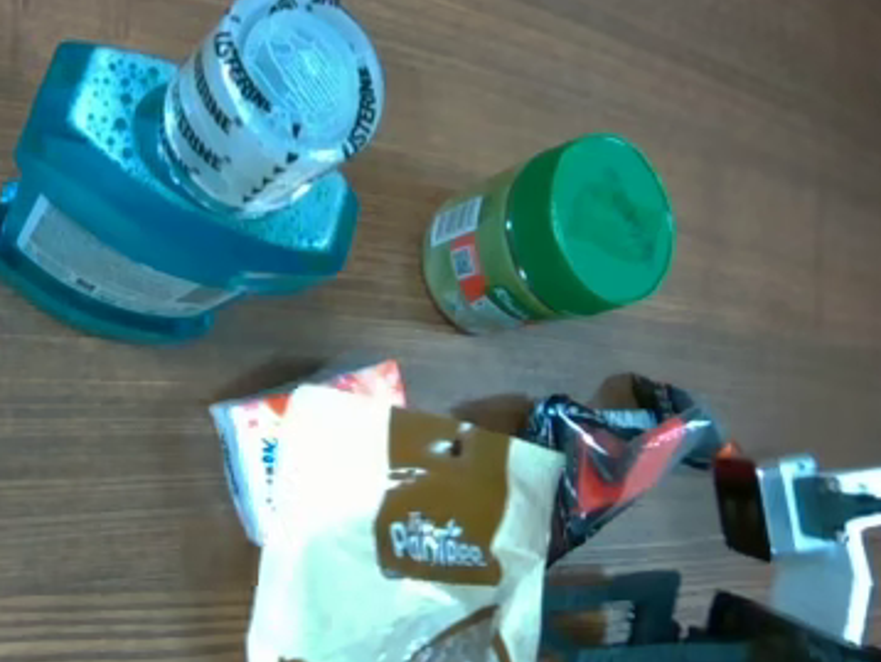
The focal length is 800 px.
Scanning sideways across the image, starting from which edge, right or left, would the blue bottle near (175,212) turn up sooner?
[a] left
[b] right
[a] left
In image pixel coordinates, with x growing rightward, does the blue bottle near (175,212) have a smaller x value than the green-lidded jar?
[a] no
[b] yes
[b] yes
Suppose the blue bottle near (175,212) and the green-lidded jar were shifted, keeping their distances from the camera, so it looked straight through both. Which would be at the back, the green-lidded jar or the blue bottle near (175,212)?
[a] the green-lidded jar
[b] the blue bottle
[a] the green-lidded jar
Under the rule 'ignore the blue bottle near (175,212) unless it is the farther of it and the green-lidded jar from the lens', is the blue bottle near (175,212) ignored?
[a] no
[b] yes
[b] yes
